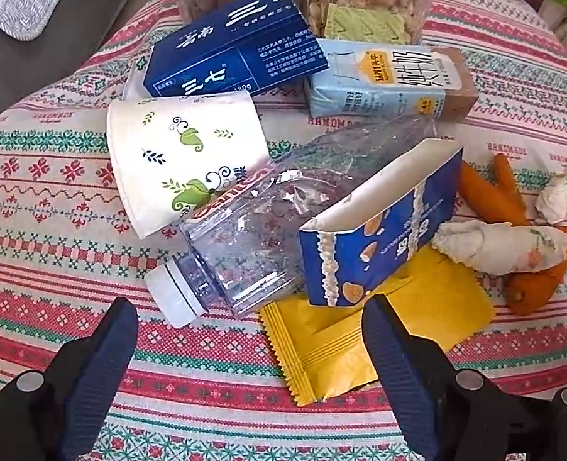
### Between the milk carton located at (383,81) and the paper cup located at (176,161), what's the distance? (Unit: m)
0.139

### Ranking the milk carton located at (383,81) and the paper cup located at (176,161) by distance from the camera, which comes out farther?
milk carton

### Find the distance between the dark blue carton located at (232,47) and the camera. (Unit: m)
0.201

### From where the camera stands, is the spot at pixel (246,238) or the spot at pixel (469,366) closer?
spot at pixel (246,238)

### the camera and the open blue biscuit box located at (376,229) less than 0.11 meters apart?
nope

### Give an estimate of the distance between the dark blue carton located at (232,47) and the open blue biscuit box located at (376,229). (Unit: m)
0.129

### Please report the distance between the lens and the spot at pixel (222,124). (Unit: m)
0.190

